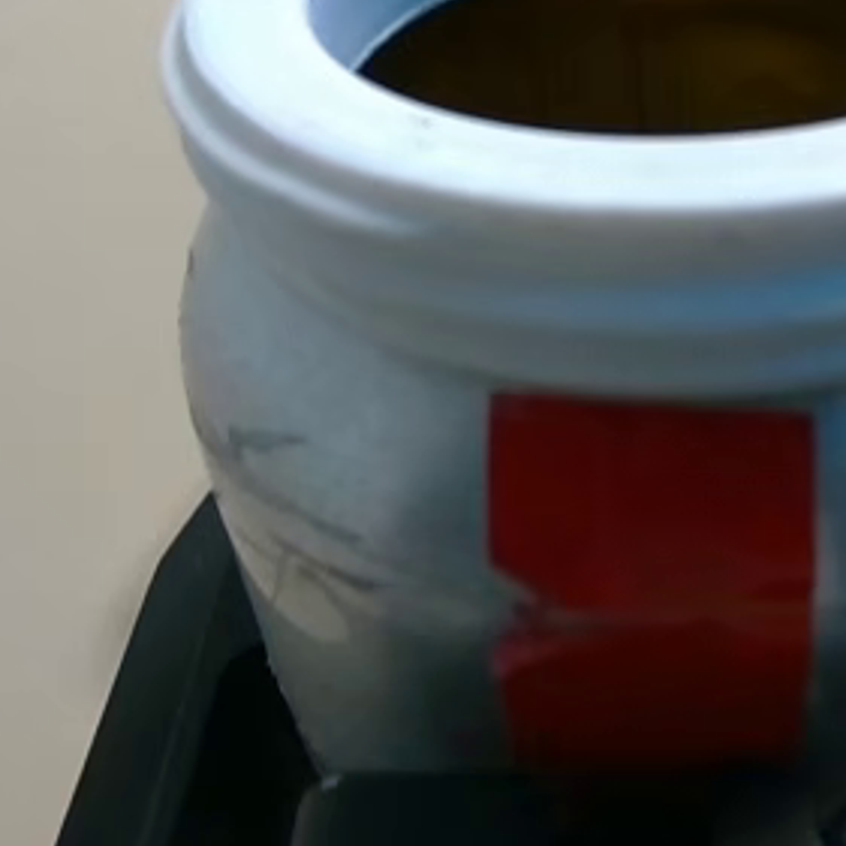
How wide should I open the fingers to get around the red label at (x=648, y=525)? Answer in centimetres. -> 1.5 centimetres.
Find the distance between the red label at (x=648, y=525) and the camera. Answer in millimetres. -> 59 millimetres.
